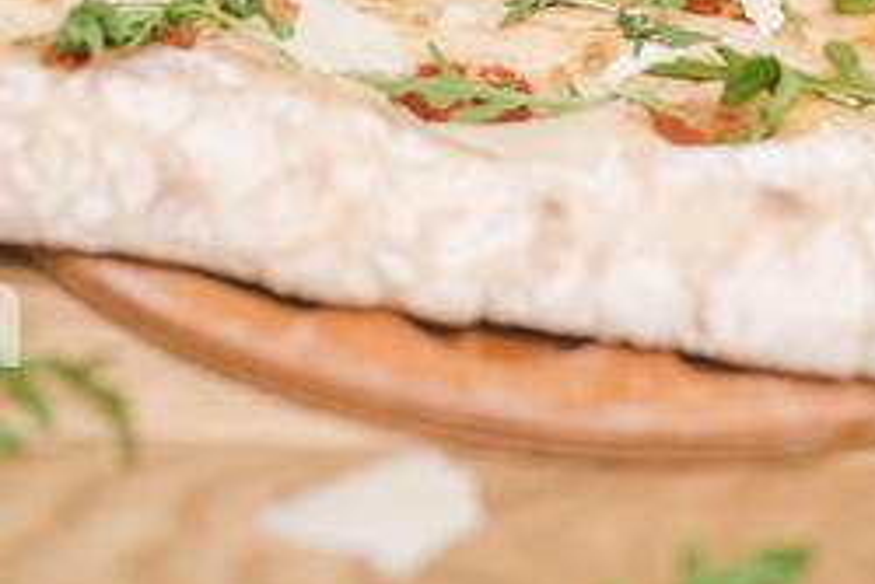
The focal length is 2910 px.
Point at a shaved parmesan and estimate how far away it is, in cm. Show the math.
Location: (386, 515)
Opposite edges: (264, 529), (481, 501)
Apparent size = √((481 − 264)² + (529 − 501)²) = 219 px
True size ≈ 5.9 cm
Depth = focal length × true size ÷ apparent size = 2910 × 5.9 ÷ 219 = 78.4 cm
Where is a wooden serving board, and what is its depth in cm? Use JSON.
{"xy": [502, 375], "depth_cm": 83.1}
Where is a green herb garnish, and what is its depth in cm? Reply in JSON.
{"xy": [838, 92], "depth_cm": 96.1}
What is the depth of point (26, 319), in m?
0.862
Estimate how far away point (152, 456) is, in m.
0.806
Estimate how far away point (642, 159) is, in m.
0.879
